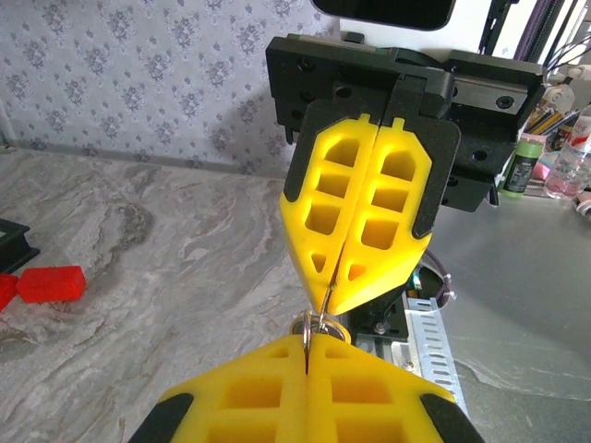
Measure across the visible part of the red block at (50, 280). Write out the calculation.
Real size ≈ 4.0 cm
Edge pixels: (50, 267), (52, 301)
Apparent size = √((52 − 50)² + (301 − 267)²) = 34 px
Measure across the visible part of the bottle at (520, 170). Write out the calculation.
Real size ≈ 11.3 cm
Edge pixels: (510, 196), (532, 139)
Apparent size = √((532 − 510)² + (196 − 139)²) = 61 px
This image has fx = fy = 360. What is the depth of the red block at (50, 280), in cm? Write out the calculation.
Depth = focal length × real size / apparent size = 360 × 4.0 / 34 = 42.4 cm
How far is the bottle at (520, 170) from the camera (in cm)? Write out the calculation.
Depth = focal length × real size / apparent size = 360 × 11.3 / 61 = 66.7 cm
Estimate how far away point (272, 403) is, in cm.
7.2
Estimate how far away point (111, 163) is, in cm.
68.8
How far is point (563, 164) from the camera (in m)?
0.712
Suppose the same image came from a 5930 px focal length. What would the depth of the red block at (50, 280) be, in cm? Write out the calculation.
Depth = focal length × real size / apparent size = 5930 × 4.0 / 34 = 697.6 cm
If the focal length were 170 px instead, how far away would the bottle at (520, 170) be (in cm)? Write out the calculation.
Depth = focal length × real size / apparent size = 170 × 11.3 / 61 = 31.5 cm
